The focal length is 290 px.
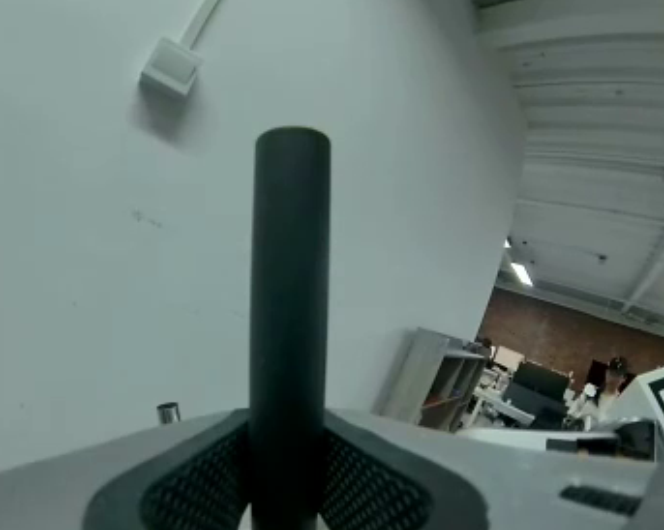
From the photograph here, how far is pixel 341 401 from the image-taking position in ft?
3.186

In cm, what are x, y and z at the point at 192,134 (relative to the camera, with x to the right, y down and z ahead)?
(-25.8, -25.3, 48.9)

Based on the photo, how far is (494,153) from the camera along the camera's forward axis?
1496mm

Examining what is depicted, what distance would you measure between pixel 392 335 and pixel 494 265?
1.072m

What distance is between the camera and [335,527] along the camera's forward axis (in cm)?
7.9

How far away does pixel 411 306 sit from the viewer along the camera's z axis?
3.772ft

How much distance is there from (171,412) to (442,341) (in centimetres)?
93.3

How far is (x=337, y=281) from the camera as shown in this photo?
2.740ft

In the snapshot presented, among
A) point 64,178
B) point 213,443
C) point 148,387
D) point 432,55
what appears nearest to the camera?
point 213,443

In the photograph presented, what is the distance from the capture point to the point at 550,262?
4423 millimetres

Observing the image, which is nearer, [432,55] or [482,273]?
[432,55]

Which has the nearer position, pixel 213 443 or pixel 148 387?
pixel 213 443

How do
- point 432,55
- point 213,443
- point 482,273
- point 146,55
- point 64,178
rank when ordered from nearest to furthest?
point 213,443 < point 64,178 < point 146,55 < point 432,55 < point 482,273

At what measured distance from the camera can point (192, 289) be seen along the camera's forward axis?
21.53 inches

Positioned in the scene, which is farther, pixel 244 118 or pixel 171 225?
pixel 244 118

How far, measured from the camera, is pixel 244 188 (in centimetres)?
58.8

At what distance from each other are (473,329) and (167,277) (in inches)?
68.83

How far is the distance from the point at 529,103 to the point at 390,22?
154.0cm

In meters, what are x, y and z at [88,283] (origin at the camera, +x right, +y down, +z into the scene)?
(-0.424, 0.031, 0.405)

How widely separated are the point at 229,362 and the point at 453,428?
1.579 m

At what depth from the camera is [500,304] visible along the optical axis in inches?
233.30

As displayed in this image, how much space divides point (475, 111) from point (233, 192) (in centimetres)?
126.9

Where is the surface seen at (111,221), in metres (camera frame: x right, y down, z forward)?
(-0.380, -0.080, 0.418)
